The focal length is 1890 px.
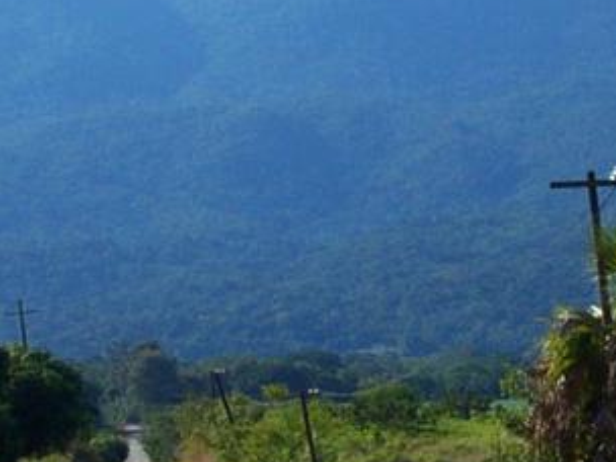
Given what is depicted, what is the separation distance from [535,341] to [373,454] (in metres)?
35.0

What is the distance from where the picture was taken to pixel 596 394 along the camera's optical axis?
74.2 ft

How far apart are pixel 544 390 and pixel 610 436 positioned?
134 cm

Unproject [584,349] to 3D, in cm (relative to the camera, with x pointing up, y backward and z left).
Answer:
(-142, -2246, -330)

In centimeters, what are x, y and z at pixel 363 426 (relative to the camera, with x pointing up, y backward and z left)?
(-731, -7086, -209)

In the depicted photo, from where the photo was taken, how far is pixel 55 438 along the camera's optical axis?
68.7 meters

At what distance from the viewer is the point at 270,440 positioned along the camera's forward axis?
66908mm

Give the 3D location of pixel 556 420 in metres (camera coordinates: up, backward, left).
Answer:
(-2.30, -22.82, -3.01)

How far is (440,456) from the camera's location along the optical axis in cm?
5450

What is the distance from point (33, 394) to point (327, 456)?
1278 centimetres

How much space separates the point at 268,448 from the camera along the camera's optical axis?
216 ft

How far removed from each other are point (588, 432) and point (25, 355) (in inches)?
2041

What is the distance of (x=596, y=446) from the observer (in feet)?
73.1

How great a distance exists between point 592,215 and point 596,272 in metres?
2.12

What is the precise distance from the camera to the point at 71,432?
7067cm

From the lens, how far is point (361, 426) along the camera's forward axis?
7099cm

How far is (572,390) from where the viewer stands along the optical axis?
22.6 metres
